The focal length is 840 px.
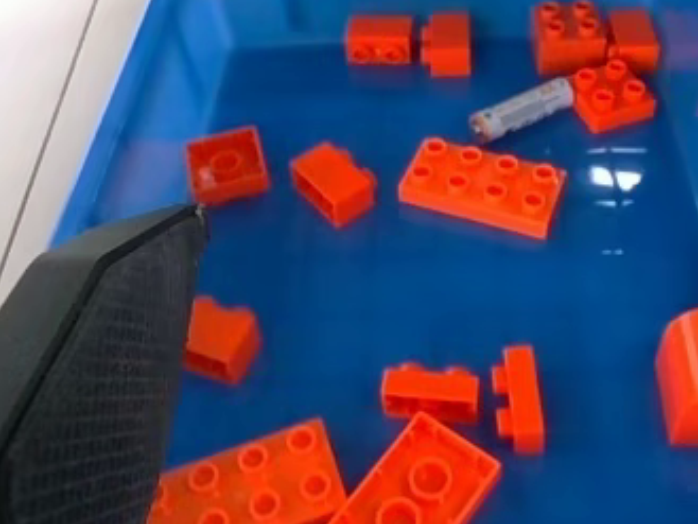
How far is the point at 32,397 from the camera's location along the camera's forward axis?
0.214 ft

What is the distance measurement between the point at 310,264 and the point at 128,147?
7.7cm

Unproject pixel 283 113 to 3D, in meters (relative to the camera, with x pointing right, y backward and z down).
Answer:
(-0.029, -0.369, -0.066)

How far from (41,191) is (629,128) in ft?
0.812

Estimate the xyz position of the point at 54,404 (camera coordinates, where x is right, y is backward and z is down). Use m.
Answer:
(-0.023, -0.068, 0.011)

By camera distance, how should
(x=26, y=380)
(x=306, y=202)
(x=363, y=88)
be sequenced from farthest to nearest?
(x=363, y=88)
(x=306, y=202)
(x=26, y=380)

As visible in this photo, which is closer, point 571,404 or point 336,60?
point 571,404

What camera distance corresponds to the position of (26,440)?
6.4 cm

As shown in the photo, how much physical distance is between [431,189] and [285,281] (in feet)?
0.212

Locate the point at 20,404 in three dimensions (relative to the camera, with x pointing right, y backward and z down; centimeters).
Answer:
(-2.4, -6.4, 1.0)

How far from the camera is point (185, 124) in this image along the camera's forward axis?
345mm

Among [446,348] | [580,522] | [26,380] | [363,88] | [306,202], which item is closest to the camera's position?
[26,380]

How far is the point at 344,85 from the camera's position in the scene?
37.6 centimetres

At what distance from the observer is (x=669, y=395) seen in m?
0.252

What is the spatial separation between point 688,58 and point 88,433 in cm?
30.8

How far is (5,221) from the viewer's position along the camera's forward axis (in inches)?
13.81

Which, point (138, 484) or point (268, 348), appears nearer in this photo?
point (138, 484)

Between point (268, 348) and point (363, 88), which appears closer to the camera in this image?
point (268, 348)

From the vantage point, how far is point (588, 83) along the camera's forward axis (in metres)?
0.342

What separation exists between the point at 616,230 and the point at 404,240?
79 millimetres

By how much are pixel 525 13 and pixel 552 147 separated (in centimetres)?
8.3

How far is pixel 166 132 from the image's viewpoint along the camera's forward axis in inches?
12.76

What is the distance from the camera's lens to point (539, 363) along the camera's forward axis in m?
0.277
